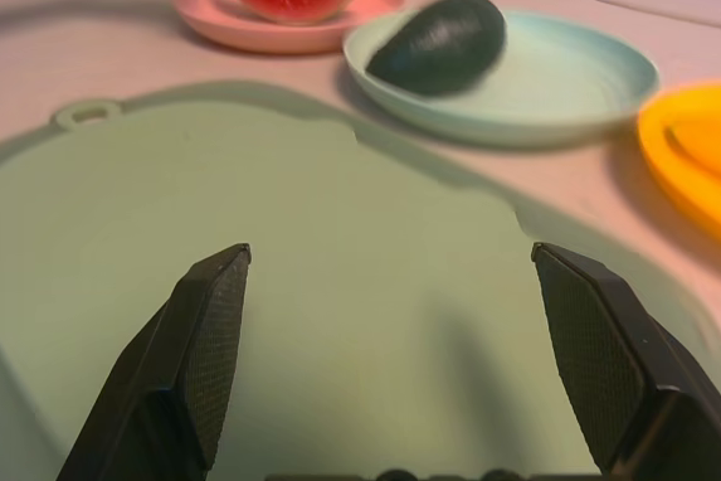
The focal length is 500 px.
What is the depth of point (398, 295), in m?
0.168
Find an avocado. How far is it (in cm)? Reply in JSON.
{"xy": [446, 48], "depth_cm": 25.1}
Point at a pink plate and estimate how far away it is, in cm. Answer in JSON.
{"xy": [208, 5], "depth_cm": 36.4}
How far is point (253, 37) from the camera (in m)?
0.311
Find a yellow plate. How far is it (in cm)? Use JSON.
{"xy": [700, 184], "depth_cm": 21.7}
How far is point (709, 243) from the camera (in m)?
0.199
